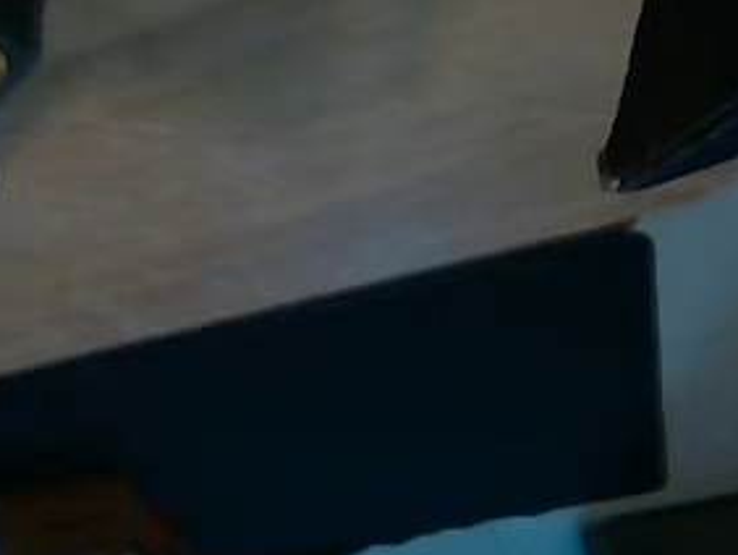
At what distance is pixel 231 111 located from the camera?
0.312 metres

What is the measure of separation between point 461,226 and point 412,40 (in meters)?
0.087

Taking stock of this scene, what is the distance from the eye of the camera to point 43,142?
0.310 m

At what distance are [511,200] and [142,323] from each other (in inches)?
5.63

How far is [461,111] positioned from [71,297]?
15.4 cm

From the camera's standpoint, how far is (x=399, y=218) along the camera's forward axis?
14.22 inches

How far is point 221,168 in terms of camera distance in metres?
0.330

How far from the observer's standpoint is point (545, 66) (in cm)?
31.7

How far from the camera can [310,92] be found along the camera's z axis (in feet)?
1.019

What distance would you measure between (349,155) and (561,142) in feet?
0.222

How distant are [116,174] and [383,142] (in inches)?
3.36

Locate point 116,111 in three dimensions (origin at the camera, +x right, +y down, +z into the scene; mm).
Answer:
(-76, -50, 305)

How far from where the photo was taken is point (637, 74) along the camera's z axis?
0.110m

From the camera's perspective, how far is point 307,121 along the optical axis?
320mm

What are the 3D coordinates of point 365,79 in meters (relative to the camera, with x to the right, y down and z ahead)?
(-0.002, -0.058, 0.310)

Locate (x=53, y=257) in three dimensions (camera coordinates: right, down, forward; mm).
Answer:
(-110, -7, 351)

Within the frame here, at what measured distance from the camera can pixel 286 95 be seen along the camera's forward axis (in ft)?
1.017
